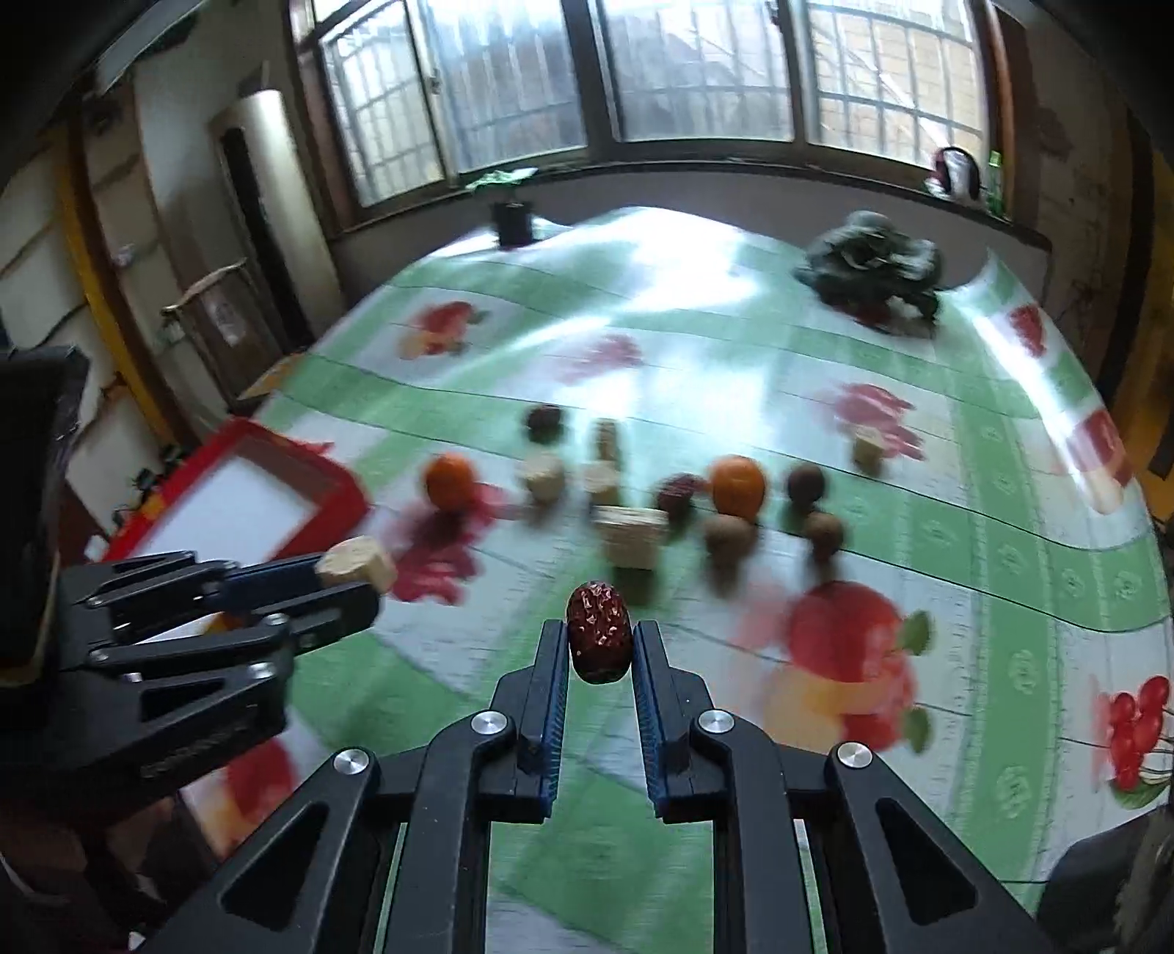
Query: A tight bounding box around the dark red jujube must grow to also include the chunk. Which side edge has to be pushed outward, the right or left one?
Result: left
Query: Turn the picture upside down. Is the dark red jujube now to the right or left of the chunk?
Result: left
